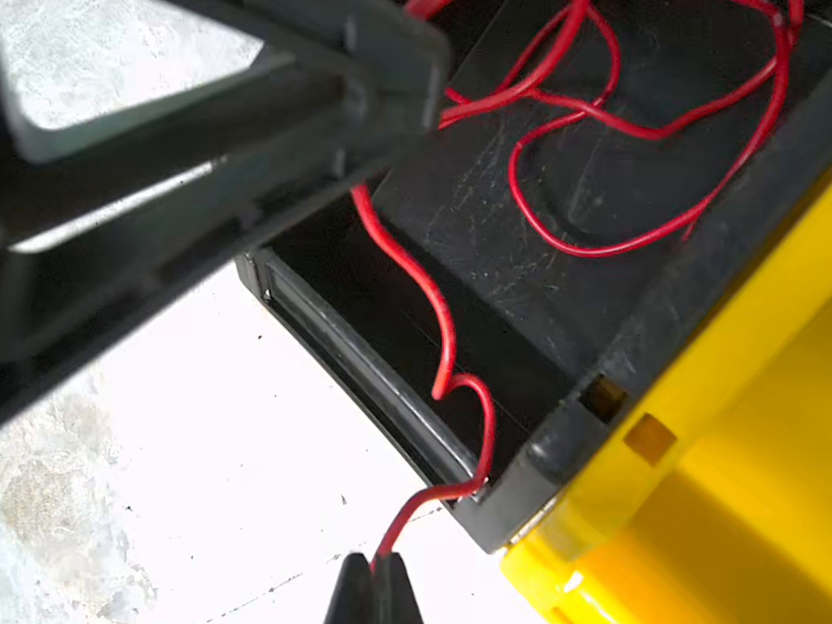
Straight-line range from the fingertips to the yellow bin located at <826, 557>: 13.1 centimeters.
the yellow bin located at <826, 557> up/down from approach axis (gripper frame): Down 4.0 centimeters.
